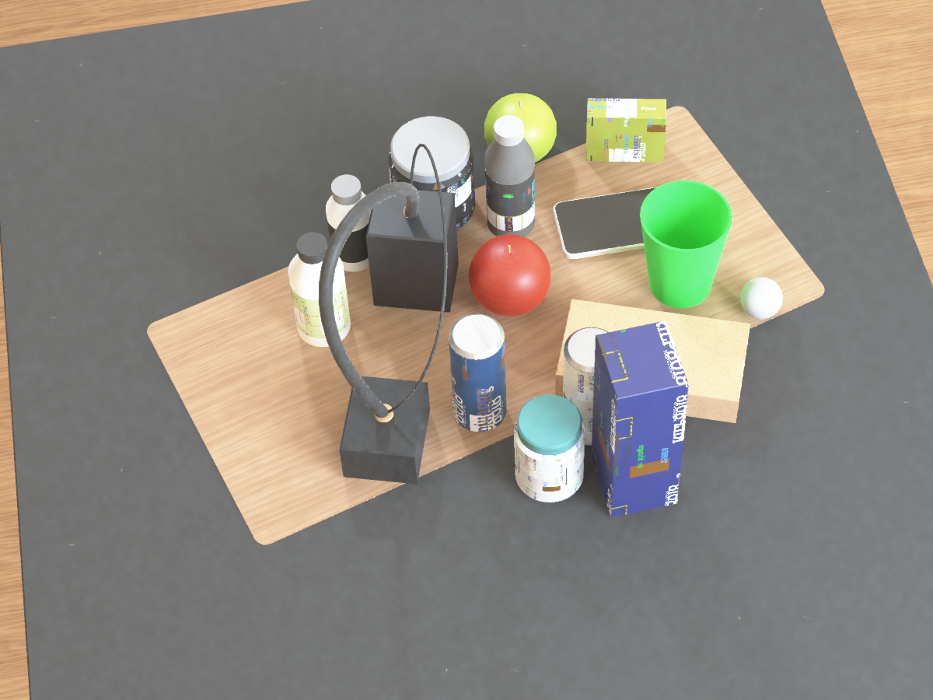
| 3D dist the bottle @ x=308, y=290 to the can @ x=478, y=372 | 0.7 ft. |
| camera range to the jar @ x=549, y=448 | 6.4 ft. |
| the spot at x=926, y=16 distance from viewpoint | 11.9 ft. |
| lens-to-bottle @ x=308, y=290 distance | 6.8 ft. |
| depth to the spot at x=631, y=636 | 6.3 ft. |
